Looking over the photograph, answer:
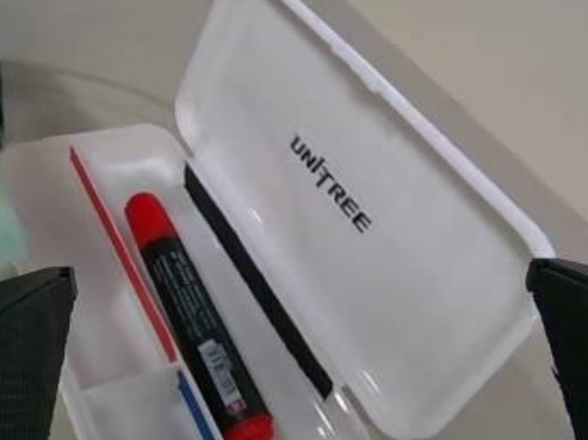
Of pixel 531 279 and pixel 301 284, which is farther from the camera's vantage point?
pixel 301 284

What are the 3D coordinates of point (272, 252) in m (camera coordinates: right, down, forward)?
(-0.009, 0.014, 0.280)

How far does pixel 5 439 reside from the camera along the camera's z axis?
7.2 centimetres

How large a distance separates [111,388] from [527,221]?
0.475 ft

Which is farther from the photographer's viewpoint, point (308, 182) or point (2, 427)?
point (308, 182)

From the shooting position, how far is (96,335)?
24.7 cm

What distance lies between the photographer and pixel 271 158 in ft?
0.92

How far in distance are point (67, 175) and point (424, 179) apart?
0.544ft

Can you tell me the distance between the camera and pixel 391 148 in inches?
9.00

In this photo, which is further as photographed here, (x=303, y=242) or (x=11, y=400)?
(x=303, y=242)

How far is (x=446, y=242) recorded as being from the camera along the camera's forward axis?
21.5 cm

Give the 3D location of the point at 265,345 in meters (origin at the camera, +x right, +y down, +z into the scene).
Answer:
(-0.011, 0.048, 0.257)

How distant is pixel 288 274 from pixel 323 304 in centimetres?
2.2

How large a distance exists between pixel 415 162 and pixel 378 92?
26 mm

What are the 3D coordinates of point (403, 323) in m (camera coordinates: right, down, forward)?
(0.037, 0.035, 0.231)

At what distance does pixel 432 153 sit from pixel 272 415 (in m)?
0.10

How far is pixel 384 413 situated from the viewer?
22.7cm

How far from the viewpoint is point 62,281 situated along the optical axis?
0.09m

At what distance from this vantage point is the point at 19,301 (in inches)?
3.11

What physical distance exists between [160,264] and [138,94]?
0.14m

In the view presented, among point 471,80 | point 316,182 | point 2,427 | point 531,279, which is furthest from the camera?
point 471,80

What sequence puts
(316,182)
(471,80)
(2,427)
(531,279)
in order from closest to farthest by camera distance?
(2,427)
(531,279)
(316,182)
(471,80)

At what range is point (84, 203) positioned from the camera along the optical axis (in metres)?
0.29
